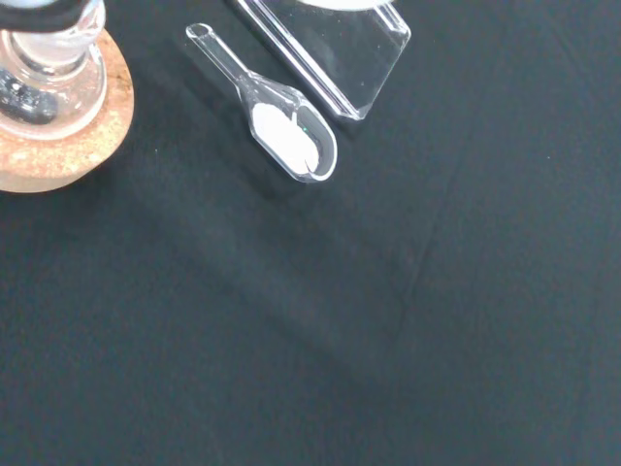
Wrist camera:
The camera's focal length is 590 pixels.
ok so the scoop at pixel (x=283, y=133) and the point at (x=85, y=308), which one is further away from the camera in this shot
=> the scoop at pixel (x=283, y=133)
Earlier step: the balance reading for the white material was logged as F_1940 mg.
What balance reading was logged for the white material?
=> The logged reading was F_1940 mg.
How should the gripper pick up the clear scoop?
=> Grip it by its handle and keep it level so the white contents don't spill.
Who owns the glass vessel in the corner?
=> The photo gives no way to tell who owns it.
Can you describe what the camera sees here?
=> A dark cloth-like surface fills most of the view and is empty in the lower part. Near the top there is a clear scoop holding something white, next to part of a clear, flat-looking item with a white object on it. In the upper left corner, a clear glass vessel sits on a round cork base.
